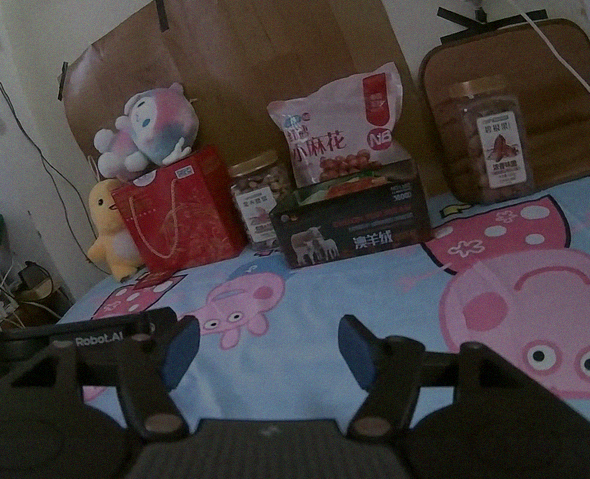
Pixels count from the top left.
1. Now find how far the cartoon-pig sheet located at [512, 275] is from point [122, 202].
24.9 inches
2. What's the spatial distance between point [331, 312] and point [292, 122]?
13.9 inches
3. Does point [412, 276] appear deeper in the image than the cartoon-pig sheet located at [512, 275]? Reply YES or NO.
YES
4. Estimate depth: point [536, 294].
9.9 inches
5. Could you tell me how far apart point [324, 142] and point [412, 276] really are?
11.3 inches
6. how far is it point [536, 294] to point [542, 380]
3.7 inches
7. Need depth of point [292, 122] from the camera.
22.6 inches
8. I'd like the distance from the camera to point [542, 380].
7.2 inches
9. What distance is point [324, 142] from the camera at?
21.8 inches
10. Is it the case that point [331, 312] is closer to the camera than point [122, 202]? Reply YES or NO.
YES
